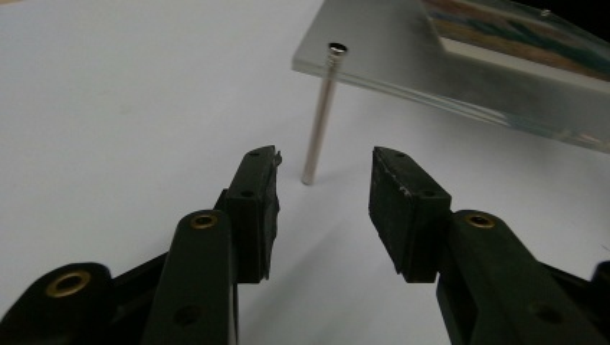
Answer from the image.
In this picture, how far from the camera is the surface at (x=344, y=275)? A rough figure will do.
5 inches
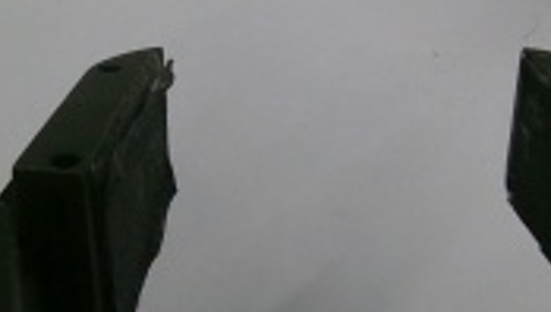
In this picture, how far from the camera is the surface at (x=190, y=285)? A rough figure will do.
6 inches
